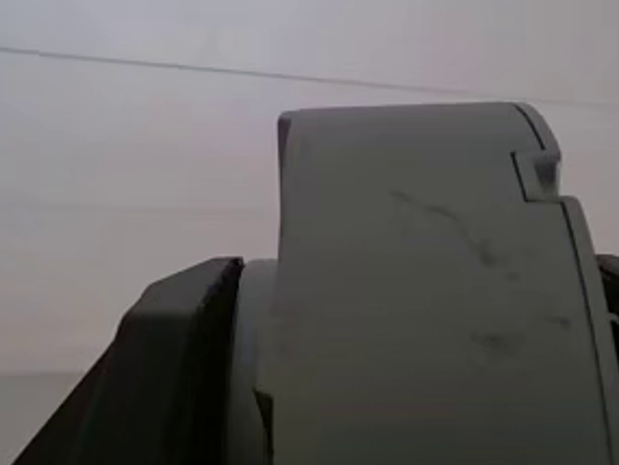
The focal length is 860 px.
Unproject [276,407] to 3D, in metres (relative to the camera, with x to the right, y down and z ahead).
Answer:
(-0.002, 0.014, 0.070)

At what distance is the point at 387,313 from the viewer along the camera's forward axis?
0.245ft

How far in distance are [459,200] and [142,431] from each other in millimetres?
37

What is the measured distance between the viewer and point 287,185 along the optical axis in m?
0.088

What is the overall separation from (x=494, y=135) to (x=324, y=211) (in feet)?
0.068

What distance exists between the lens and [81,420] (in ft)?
0.227

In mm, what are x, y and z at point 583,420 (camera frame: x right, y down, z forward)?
(22, 15, 69)

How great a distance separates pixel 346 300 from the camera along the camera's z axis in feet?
0.249

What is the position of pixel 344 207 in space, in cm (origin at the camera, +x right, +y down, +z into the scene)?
(0.4, -0.2, 8.4)

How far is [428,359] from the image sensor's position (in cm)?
7.1

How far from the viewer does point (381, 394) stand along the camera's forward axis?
0.070m

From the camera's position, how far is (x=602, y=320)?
74 mm

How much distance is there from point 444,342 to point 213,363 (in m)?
0.023

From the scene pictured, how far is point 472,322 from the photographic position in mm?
74

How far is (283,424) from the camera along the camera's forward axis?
0.069 meters
